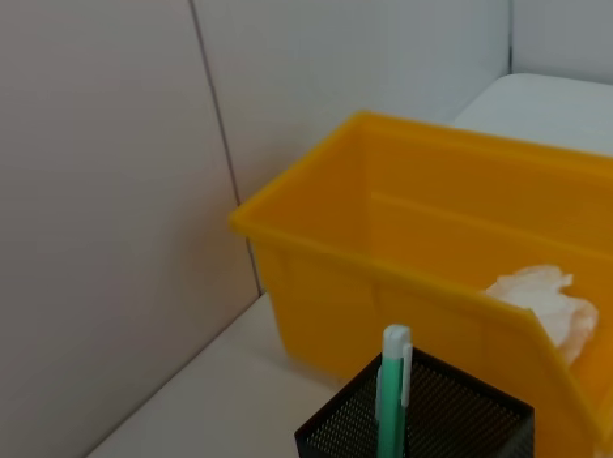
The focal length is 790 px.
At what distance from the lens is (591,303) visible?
48.4 centimetres

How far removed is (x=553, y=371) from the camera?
36.4 cm

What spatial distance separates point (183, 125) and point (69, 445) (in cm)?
20.0

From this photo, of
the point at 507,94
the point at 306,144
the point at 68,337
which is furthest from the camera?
the point at 507,94

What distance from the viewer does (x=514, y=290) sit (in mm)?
460

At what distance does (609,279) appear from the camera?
47.3 centimetres

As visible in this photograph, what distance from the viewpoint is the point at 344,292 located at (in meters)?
0.431

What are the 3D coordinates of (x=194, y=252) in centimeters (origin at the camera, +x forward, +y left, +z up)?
(50.5, 7.2, -1.5)

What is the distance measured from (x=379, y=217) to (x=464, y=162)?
8.5cm

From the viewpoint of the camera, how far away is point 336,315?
449mm

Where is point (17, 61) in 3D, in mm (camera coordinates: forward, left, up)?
(371, 135, 78)

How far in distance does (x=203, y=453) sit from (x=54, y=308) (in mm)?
123

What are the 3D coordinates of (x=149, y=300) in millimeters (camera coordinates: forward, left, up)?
(485, 96, -44)

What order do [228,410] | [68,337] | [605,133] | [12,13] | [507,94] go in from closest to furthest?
[12,13] < [68,337] < [228,410] < [605,133] < [507,94]

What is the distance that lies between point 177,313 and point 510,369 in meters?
0.219

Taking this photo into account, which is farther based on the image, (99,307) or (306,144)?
(306,144)

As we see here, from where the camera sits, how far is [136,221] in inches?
18.03

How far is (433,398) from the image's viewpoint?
36.7cm

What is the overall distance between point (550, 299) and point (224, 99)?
0.738 ft

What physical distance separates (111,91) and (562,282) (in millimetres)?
272

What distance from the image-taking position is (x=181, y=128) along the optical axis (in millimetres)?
467

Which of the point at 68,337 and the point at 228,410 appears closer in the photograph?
the point at 68,337

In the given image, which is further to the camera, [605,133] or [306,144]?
[605,133]
